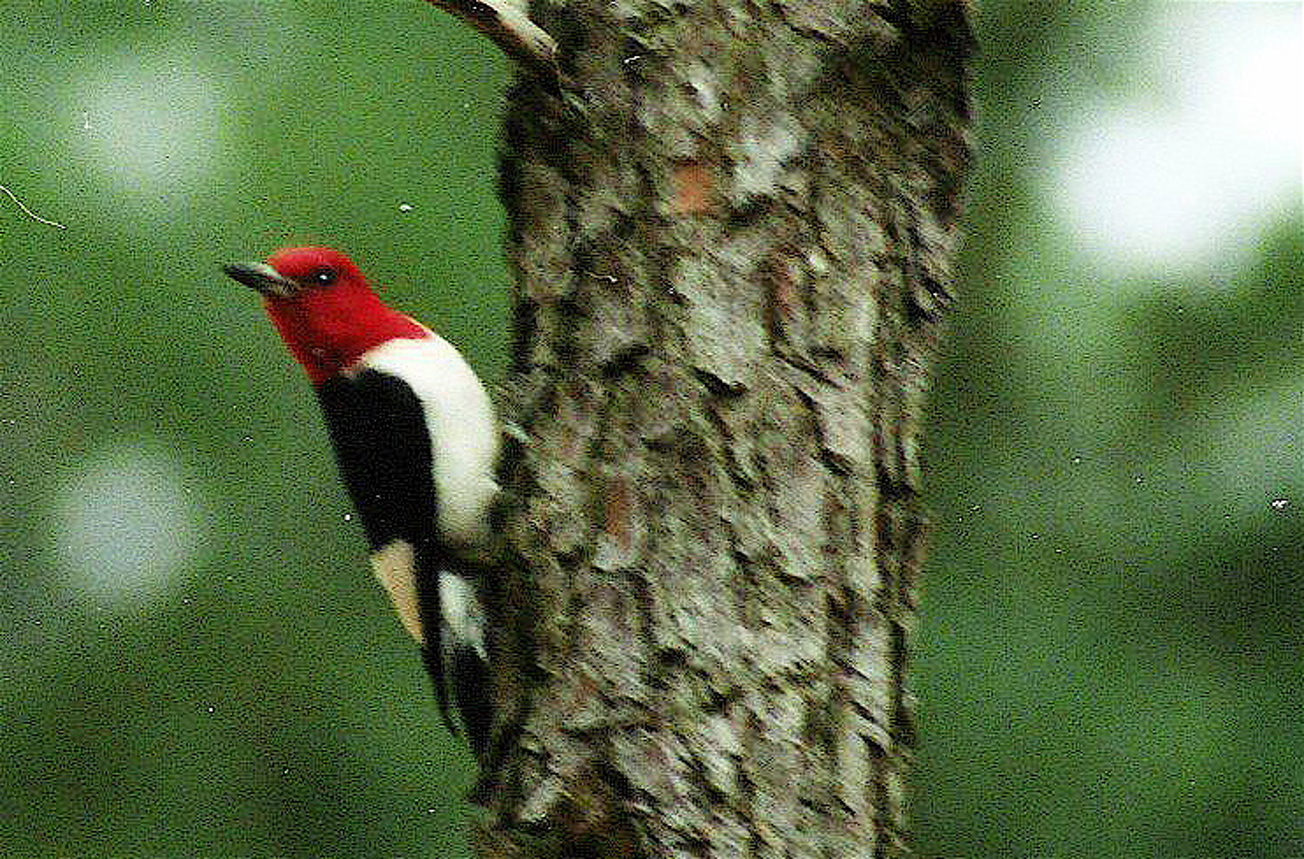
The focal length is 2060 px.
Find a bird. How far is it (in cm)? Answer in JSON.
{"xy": [399, 457], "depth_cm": 80.9}
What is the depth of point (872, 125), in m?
0.73
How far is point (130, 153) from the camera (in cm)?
93.2
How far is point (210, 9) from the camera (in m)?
0.95
